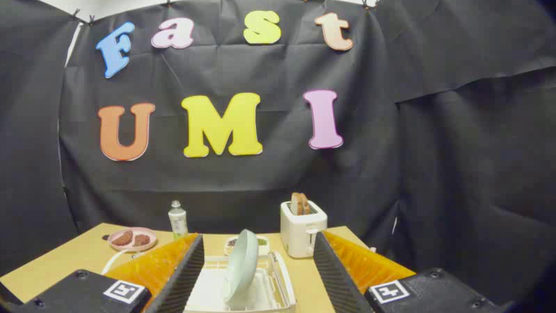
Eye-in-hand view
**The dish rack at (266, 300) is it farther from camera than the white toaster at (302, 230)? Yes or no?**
no

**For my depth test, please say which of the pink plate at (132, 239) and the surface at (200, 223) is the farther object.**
surface at (200, 223)

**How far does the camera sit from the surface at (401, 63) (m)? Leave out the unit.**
0.908

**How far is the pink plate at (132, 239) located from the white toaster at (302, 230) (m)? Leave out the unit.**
0.619

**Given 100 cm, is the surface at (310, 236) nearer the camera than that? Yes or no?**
yes

